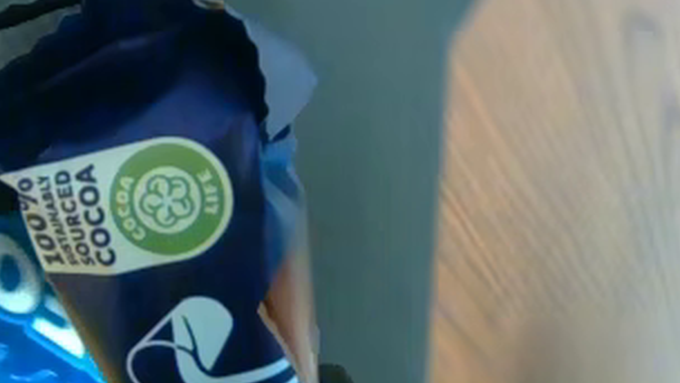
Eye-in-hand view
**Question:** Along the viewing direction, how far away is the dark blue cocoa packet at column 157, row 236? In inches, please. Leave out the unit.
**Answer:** 2.6

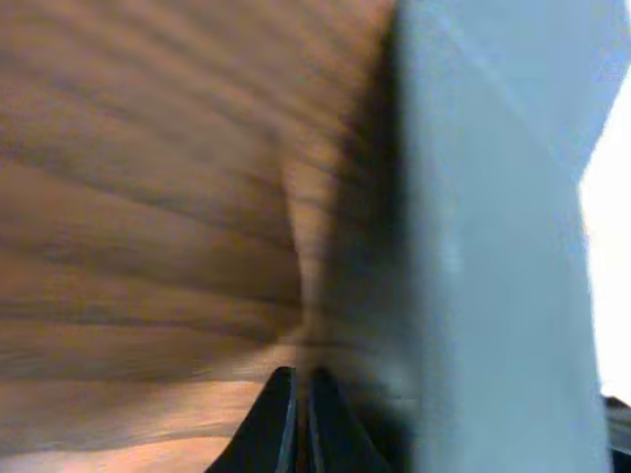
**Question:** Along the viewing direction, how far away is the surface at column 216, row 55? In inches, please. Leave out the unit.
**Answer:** 2.9

